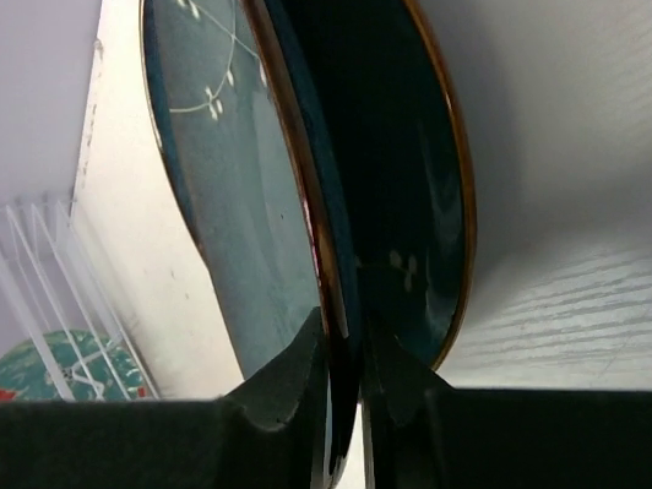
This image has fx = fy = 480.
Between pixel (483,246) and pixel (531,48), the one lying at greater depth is pixel (483,246).
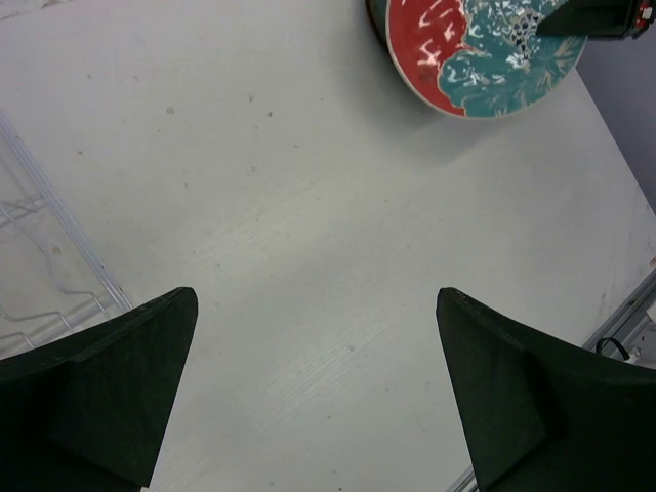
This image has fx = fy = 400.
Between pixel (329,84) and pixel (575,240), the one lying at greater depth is pixel (575,240).
